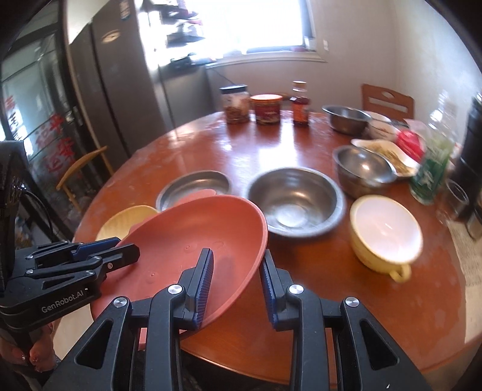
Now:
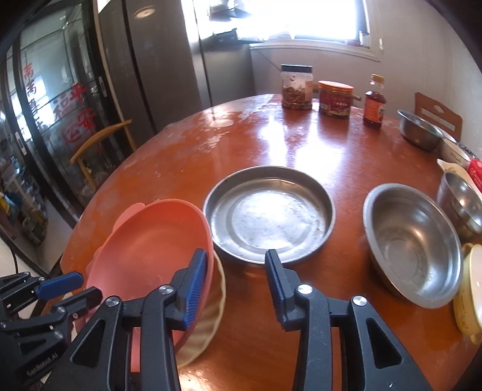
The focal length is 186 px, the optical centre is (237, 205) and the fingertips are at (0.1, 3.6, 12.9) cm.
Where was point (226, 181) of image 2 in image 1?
[171, 187]
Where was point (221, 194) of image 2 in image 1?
[167, 197]
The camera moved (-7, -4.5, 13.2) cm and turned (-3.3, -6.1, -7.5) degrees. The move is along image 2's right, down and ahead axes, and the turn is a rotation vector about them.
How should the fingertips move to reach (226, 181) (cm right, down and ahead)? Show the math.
Same point in image 1: (171, 187)
Lens distortion: too large to triangulate
Depth: about 22.8 cm
Right of the camera = (x - centre x) * depth / focal length = (226 - 237) * 22.8 / 186 = -1.3 cm
Down from the camera = (y - centre y) * depth / focal length = (181 - 205) * 22.8 / 186 = -2.9 cm
Offset = (right, down, depth) - fingertips = (-1.3, -2.9, 22.8) - (0.1, 3.6, 12.9) = (-1.4, -6.5, 9.9) cm
If I closed now, would that point be between the fingertips? no
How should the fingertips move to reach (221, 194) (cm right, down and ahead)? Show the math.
Same point in image 1: (167, 197)
Lens distortion: too large to triangulate
Depth: about 22.5 cm
Right of the camera = (x - centre x) * depth / focal length = (221 - 237) * 22.5 / 186 = -1.9 cm
Down from the camera = (y - centre y) * depth / focal length = (194 - 205) * 22.5 / 186 = -1.3 cm
Offset = (right, down, depth) - fingertips = (-1.9, -1.3, 22.5) - (0.1, 3.6, 12.9) = (-2.0, -4.9, 9.6) cm
If I closed now, would that point be between the fingertips? no
